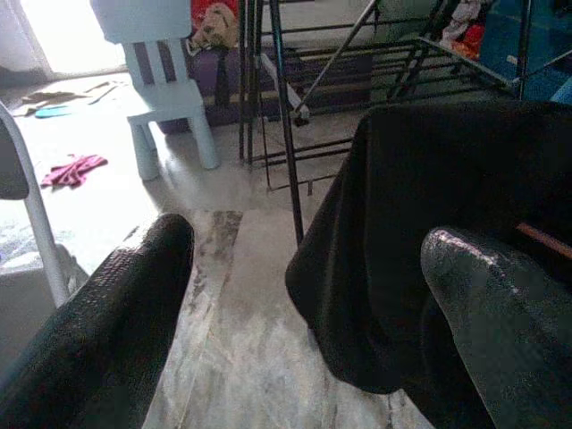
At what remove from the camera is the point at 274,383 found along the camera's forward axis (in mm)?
819

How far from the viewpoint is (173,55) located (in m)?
1.38

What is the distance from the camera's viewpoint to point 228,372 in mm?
839

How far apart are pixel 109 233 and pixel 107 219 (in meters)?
0.08

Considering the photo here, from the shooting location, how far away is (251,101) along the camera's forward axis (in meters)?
1.06

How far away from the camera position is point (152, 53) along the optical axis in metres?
1.35

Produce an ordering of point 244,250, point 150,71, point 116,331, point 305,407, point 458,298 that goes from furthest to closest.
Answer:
point 150,71 > point 244,250 > point 305,407 > point 458,298 > point 116,331

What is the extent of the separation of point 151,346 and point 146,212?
50.29 inches

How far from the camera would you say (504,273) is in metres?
0.07

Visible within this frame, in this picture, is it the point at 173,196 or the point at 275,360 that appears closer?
the point at 275,360

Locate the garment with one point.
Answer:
(430,205)

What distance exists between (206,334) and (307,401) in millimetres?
298

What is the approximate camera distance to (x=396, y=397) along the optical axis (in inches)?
31.28

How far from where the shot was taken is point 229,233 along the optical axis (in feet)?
3.86

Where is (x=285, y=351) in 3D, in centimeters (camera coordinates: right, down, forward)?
(-0.5, 33.6, 87.5)

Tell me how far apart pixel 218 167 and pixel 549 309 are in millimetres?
1446

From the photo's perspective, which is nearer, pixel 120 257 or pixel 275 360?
pixel 120 257

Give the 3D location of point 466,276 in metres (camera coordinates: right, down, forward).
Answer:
(0.041, 0.014, 0.081)
